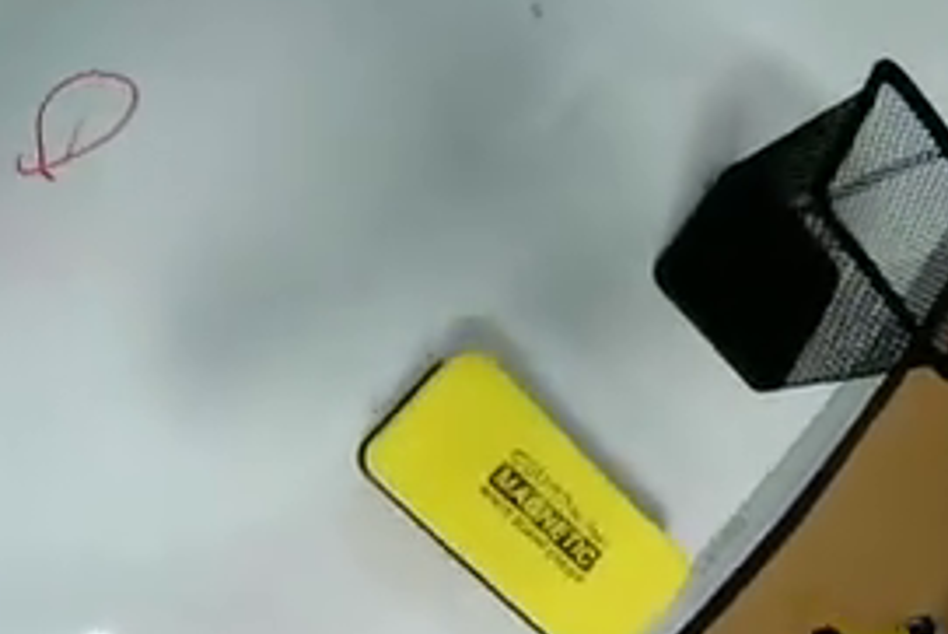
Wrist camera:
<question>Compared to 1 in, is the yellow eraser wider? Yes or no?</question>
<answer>Yes.</answer>
